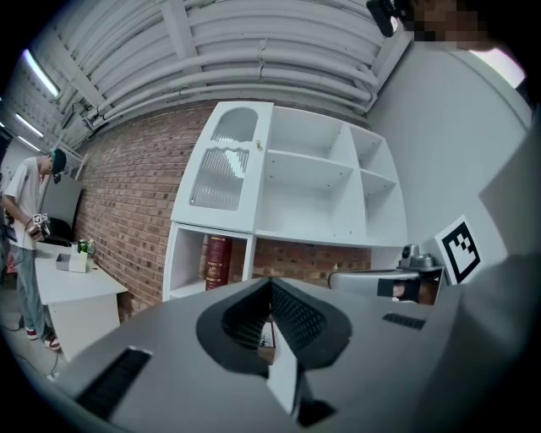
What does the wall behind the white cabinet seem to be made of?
Brick
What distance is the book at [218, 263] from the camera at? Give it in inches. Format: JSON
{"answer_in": 14.1}
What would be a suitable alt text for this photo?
A fisheye view past a gripper toward a white shelving cabinet, with a person in a cap standing by a white table on the left.
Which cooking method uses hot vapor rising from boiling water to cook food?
Steaming
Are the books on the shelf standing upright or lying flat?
The books are standing upright.
